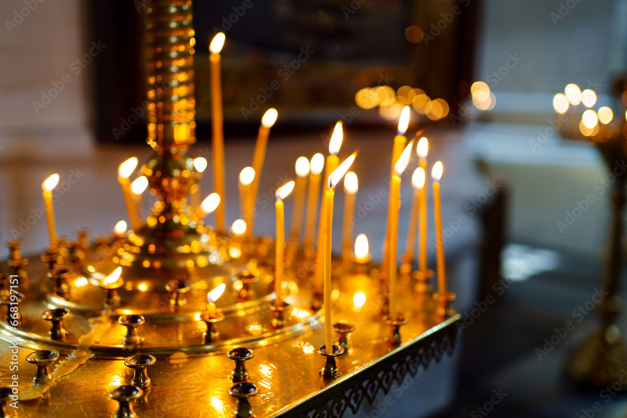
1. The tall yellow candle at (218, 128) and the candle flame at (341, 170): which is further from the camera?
The tall yellow candle.
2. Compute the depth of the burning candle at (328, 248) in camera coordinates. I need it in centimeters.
~58.7 centimeters.
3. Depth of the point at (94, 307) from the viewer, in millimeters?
~652 millimeters.
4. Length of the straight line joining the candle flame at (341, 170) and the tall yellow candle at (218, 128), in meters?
~0.232 meters.
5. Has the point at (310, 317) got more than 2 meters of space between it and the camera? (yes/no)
No.
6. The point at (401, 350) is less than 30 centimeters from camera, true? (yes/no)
No.
